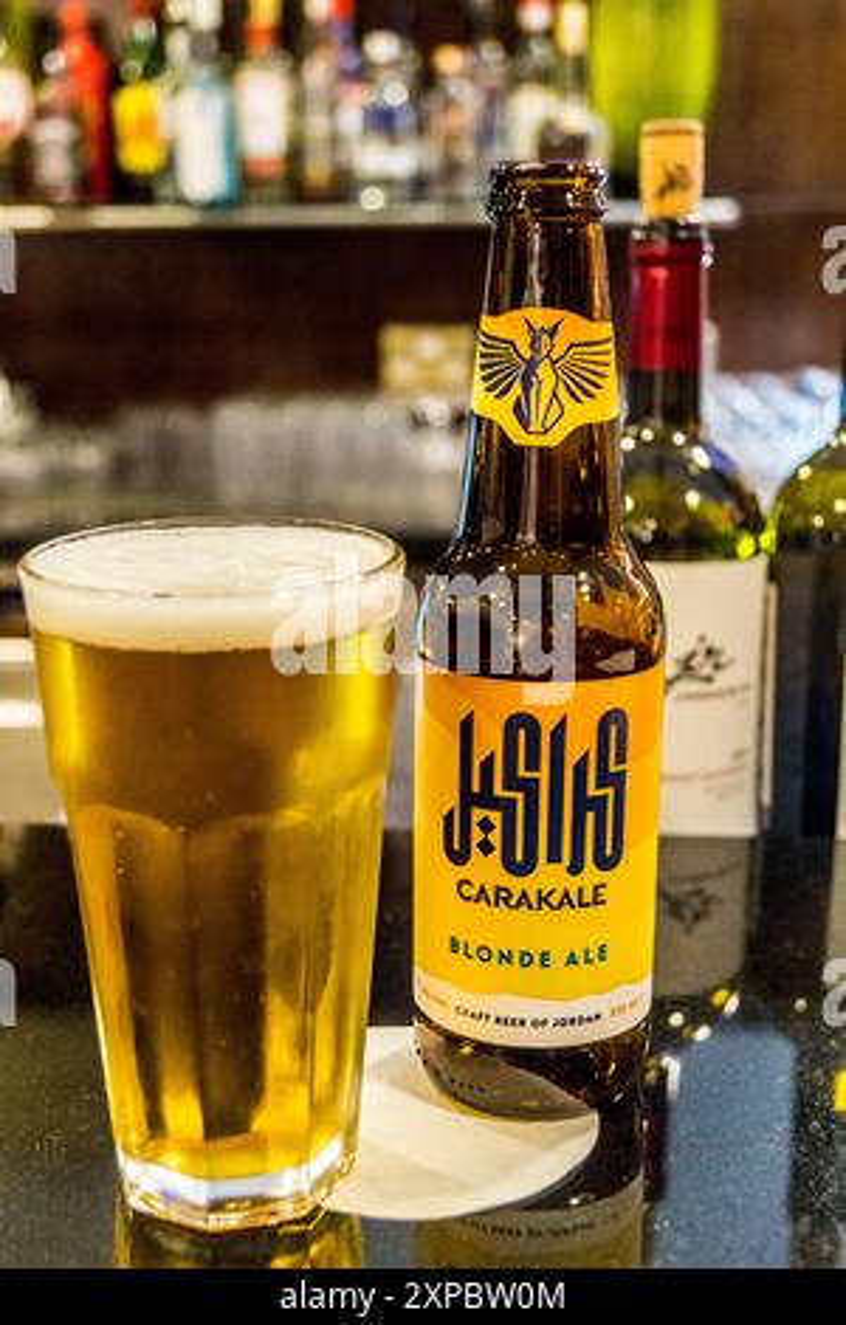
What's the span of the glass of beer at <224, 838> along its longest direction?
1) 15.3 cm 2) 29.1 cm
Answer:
1
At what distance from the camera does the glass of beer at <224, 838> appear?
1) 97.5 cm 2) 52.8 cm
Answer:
2
